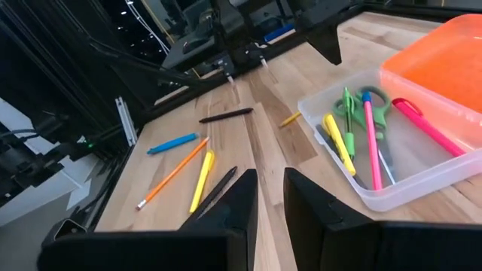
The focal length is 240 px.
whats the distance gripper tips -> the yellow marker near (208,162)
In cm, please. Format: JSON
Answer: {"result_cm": 32.0}
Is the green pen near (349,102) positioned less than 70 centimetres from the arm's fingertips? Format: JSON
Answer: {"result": true}
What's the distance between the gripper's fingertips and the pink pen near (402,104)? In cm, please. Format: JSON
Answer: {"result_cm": 28.2}
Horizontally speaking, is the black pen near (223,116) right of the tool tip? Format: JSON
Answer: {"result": false}
